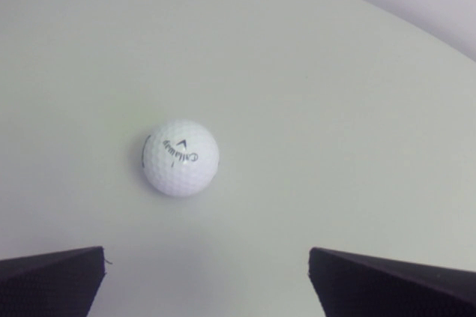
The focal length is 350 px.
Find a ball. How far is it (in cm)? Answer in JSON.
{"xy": [180, 157], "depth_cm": 17.3}
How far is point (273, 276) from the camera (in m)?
0.181
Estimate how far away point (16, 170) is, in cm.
20.8
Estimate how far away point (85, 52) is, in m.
0.269
